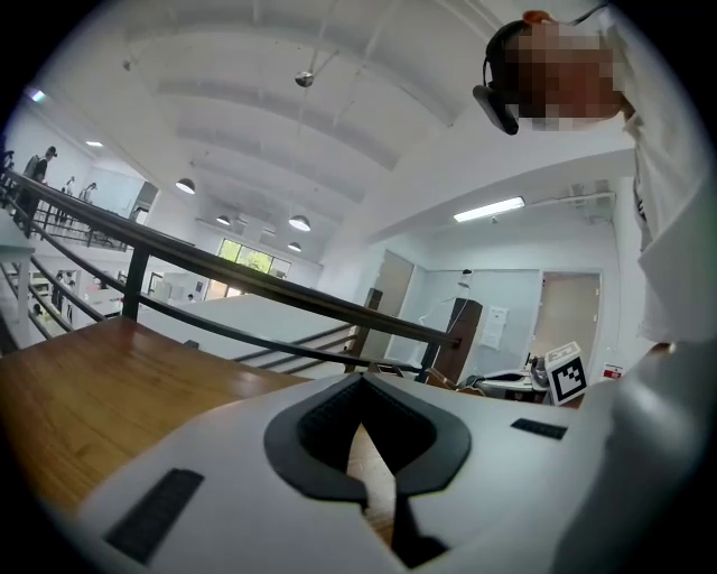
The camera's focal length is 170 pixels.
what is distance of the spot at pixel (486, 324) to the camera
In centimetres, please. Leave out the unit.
248.5

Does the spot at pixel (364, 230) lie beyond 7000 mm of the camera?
No

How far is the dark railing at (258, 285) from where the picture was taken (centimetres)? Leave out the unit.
51.8

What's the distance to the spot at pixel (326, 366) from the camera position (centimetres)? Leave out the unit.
214.3

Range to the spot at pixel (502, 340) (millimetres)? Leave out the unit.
2169

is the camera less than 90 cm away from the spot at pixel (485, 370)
No

